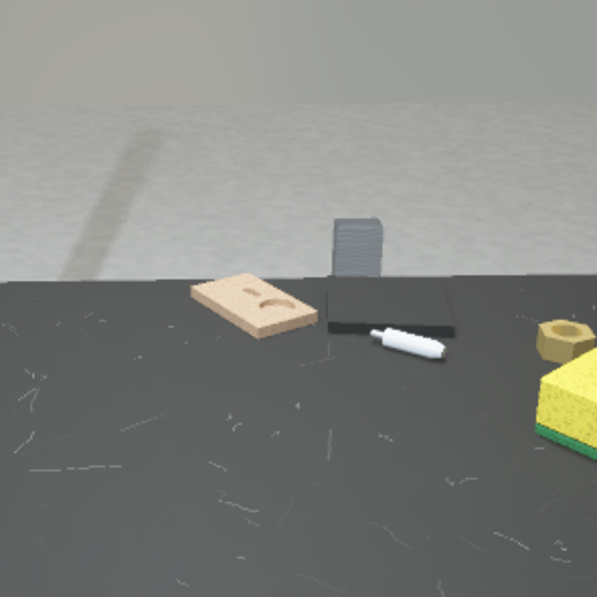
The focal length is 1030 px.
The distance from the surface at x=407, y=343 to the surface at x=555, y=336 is 0.10 meters.
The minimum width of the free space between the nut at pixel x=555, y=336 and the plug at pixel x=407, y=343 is 0.06 meters.
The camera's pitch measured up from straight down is 67 degrees.
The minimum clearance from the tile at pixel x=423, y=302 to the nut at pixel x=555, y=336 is 0.05 meters.
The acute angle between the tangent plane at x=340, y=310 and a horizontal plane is 0 degrees.
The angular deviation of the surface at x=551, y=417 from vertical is 1 degree.
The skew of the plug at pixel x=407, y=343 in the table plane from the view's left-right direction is 30 degrees.
